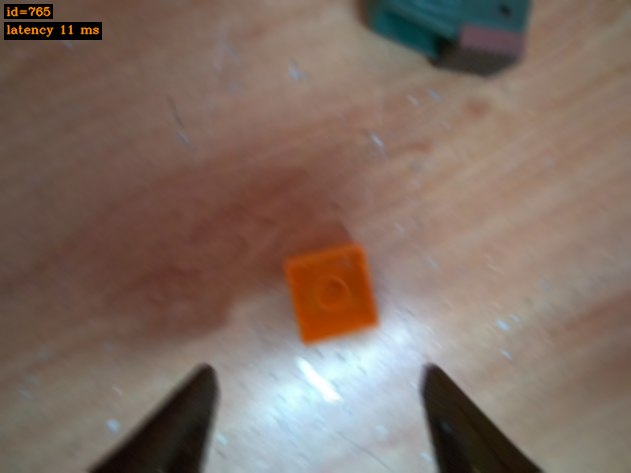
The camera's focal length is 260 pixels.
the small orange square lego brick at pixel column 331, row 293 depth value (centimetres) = 10.6
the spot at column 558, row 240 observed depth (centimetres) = 12.4
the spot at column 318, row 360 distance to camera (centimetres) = 12.1
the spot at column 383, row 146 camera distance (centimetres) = 11.2
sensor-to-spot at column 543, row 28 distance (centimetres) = 11.1
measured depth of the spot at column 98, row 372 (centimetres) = 11.5
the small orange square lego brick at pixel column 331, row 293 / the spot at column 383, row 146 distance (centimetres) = 6.2
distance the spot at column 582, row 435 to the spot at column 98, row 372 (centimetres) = 23.5
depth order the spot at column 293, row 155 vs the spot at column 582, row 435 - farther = spot at column 582, row 435
